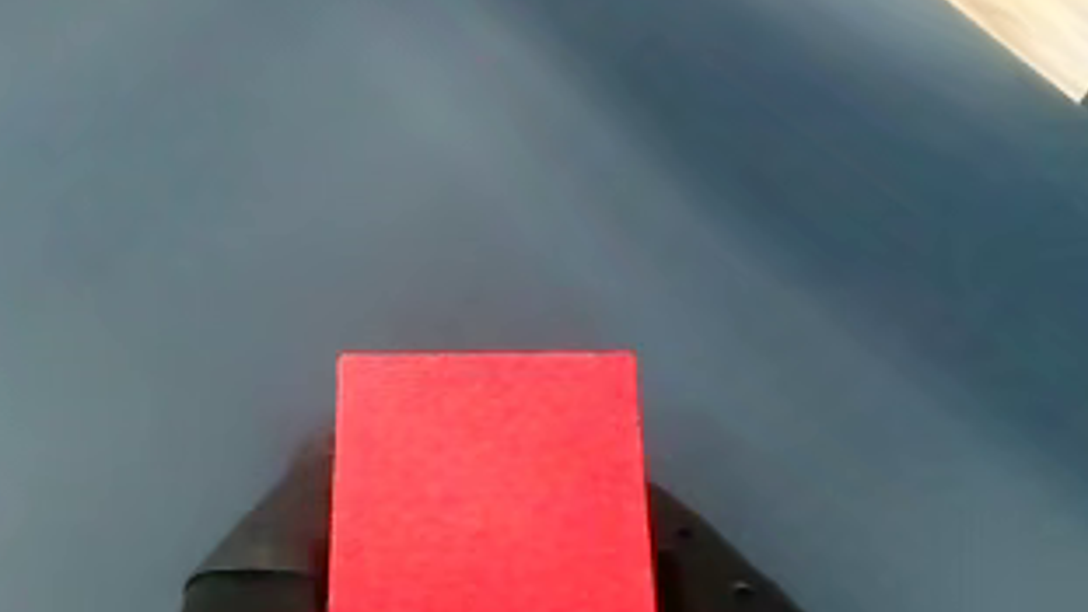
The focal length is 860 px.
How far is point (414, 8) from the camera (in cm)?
18.0
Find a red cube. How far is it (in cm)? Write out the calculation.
Position in the image: (484, 515)
Endpoints: (330, 521), (648, 521)
Size in the image = 648 - 330 = 318 px
Real size ≈ 4.2 cm
Depth = focal length * real size / size in the image = 860 * 4.2 / 318 = 11.4 cm
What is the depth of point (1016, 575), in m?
0.139
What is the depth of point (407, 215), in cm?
16.3
